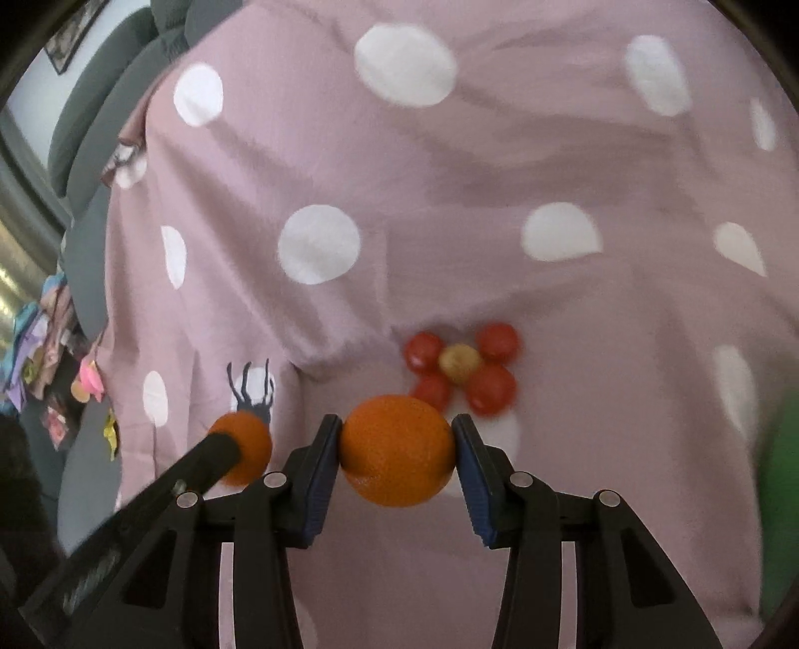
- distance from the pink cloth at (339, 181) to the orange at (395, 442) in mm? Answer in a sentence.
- From the pink cloth at (339, 181) to the orange at (395, 442) it is 206 mm.
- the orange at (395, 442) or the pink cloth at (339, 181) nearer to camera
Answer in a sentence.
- From the camera's viewpoint, the closer of the orange at (395, 442) and the pink cloth at (339, 181) is the orange.
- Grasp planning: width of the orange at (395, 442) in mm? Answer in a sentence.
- Edge to edge, the orange at (395, 442) spans 41 mm.
